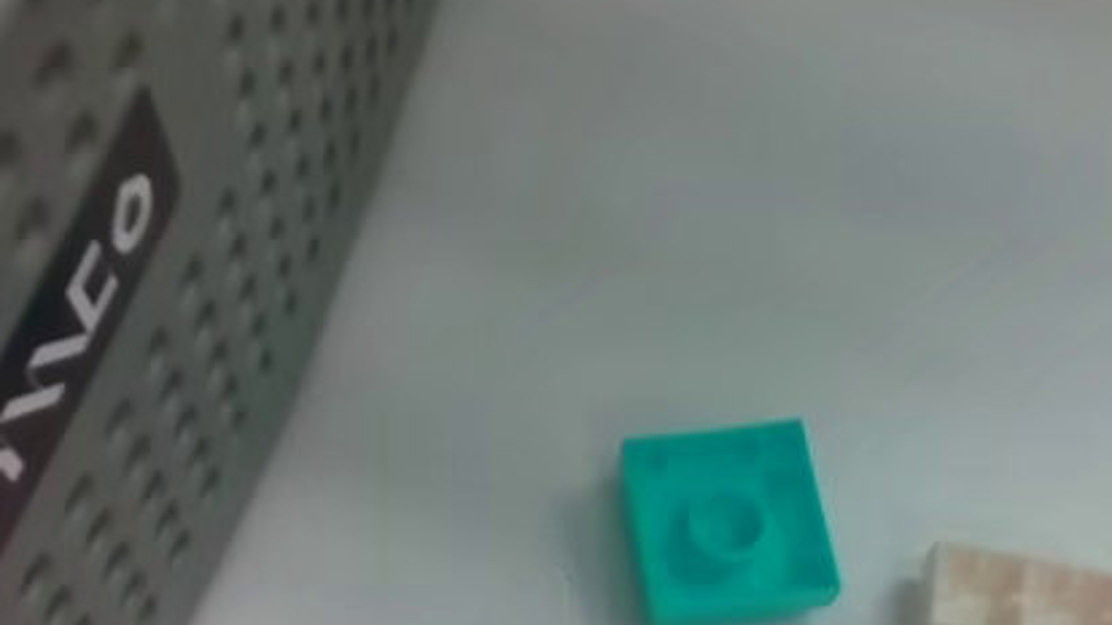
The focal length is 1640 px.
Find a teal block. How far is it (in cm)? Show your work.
Pixel: (728, 523)
Endpoints: (629, 542), (823, 510)
Size in pixels = √((823 - 629)² + (542 - 510)²) = 197 px
Real size ≈ 3.3 cm
Depth = focal length · real size / size in pixels = 1640 · 3.3 / 197 = 27.5 cm
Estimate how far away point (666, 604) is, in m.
0.264
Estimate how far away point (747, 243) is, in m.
0.298
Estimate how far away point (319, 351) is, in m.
0.278
